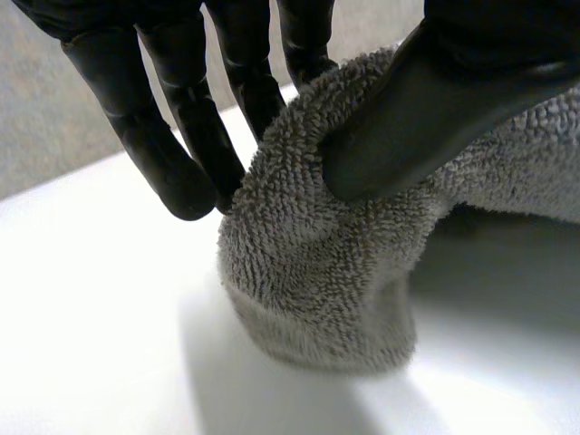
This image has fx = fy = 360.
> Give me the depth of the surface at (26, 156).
Approximately 23.2 in
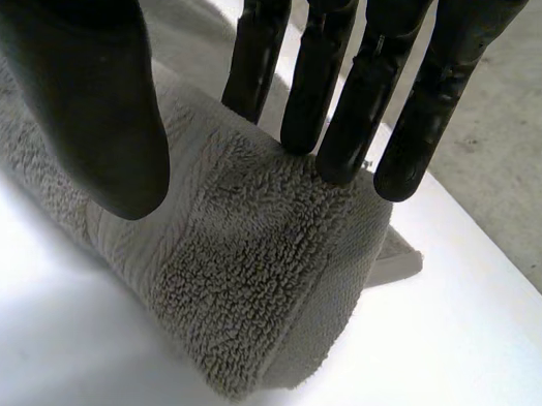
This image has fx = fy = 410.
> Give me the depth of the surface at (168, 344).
Approximately 7.1 in
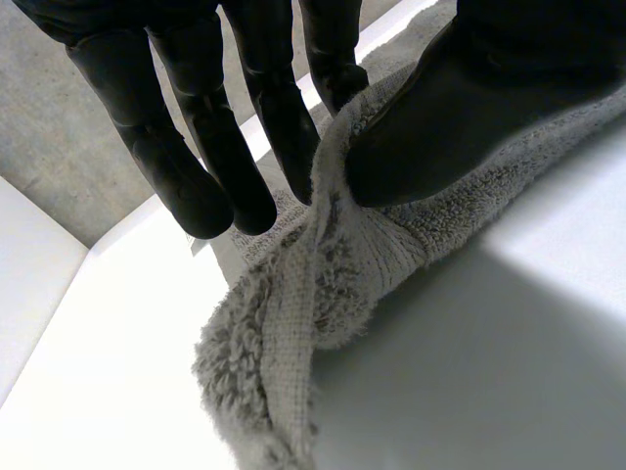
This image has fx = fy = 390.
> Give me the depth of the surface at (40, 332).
Approximately 18.2 in
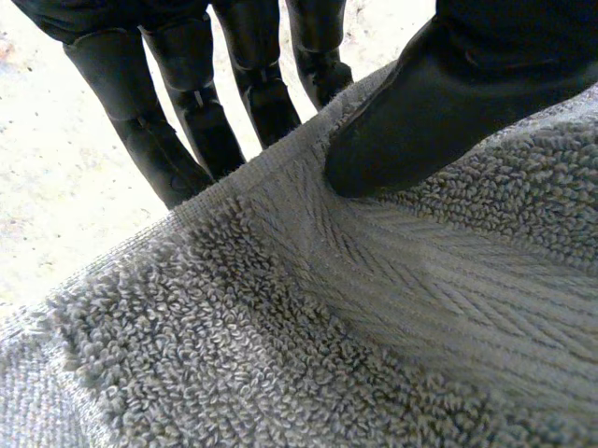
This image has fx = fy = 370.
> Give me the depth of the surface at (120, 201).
Approximately 18.0 in
